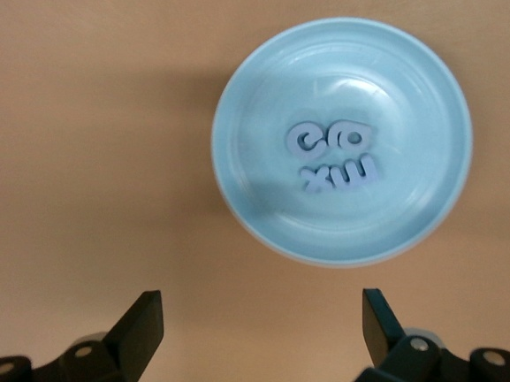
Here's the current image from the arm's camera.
### In the picture from the camera on the wrist, what's the up/down difference between the blue round plate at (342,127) and the gripper's direction line in inches?
3.2 up

### So is the blue round plate left of the fingers, or right of them?
right

### Moving forward 10 inches along where it's aimed, does the hand stay short of the blue round plate?
No

